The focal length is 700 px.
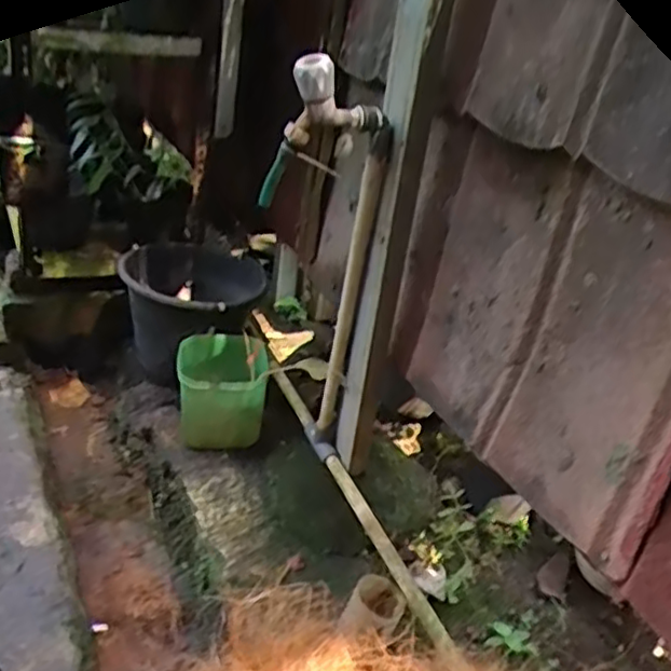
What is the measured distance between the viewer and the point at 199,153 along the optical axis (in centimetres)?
128.4

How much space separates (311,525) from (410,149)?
0.54 metres

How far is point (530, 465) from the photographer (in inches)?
32.00

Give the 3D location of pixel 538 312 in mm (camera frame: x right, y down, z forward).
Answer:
(228, -26, 789)

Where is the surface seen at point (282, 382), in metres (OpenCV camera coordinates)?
(-0.091, 0.080, 1.200)

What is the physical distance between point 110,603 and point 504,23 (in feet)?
3.13

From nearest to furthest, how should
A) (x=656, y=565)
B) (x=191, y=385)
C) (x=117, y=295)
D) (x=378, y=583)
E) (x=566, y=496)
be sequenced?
(x=656, y=565)
(x=566, y=496)
(x=378, y=583)
(x=191, y=385)
(x=117, y=295)

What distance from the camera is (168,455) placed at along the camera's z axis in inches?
47.16

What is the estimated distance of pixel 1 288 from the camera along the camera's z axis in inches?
56.50

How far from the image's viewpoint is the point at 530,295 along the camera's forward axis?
2.605ft

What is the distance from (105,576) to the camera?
1138mm

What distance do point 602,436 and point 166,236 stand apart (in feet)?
2.88

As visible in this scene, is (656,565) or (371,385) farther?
(371,385)

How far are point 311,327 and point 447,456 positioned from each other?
0.42 m

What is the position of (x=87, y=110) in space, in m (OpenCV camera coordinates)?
(-0.467, -0.424, 1.329)

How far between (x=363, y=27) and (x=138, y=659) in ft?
3.13

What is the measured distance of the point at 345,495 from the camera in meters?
1.03

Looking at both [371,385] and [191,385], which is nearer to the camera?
[371,385]

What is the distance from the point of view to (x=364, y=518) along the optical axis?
1003mm

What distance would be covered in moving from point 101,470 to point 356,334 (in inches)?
22.80

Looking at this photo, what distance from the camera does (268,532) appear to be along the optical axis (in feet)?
3.40

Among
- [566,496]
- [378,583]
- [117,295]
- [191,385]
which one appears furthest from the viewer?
[117,295]

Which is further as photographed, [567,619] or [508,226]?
[567,619]
